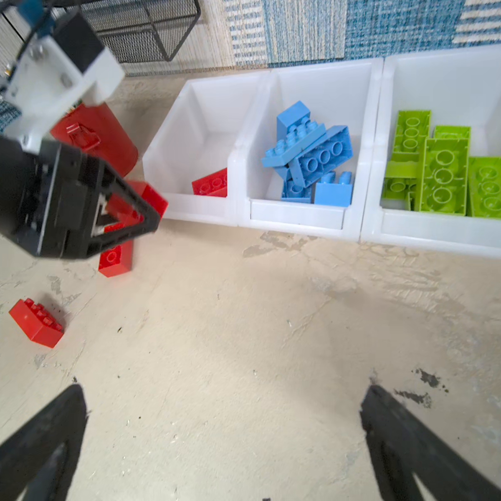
Query: If a scanner swept across the photo starting from its right edge, which would it reach first, the blue brick at [333, 193] or the red lego at [35, 320]?
Result: the blue brick
Query: Where should a robot be, left or right of the red lego at [35, 320], to pull it away from the side edge of the picture it's nearest?
Result: right
Query: To line up the gripper with the blue brick at [333, 193], which way, left or right, should the gripper be moved in the camera's view?
Result: right
